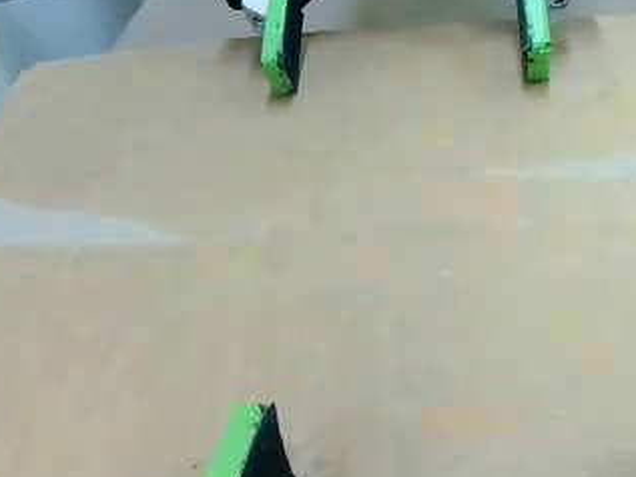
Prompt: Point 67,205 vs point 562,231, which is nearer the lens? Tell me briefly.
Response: Looking at point 67,205 and point 562,231, what sits nearer the lens is point 562,231.

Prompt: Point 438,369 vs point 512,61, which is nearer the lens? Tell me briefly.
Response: Looking at point 438,369 and point 512,61, what sits nearer the lens is point 438,369.

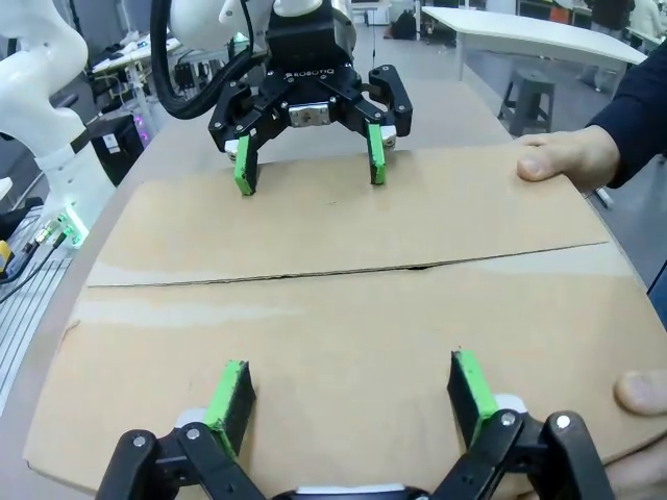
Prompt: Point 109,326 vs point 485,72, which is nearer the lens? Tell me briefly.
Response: Looking at point 109,326 and point 485,72, what sits nearer the lens is point 109,326.

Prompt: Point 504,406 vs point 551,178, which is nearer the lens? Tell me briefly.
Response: Looking at point 504,406 and point 551,178, what sits nearer the lens is point 504,406.

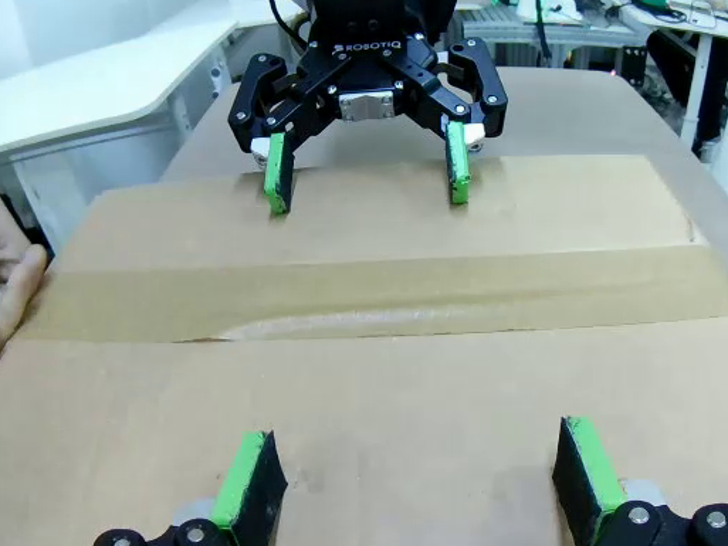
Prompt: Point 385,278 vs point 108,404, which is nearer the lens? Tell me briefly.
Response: Looking at point 385,278 and point 108,404, what sits nearer the lens is point 108,404.

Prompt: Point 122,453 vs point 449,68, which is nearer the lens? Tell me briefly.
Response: Looking at point 122,453 and point 449,68, what sits nearer the lens is point 122,453.

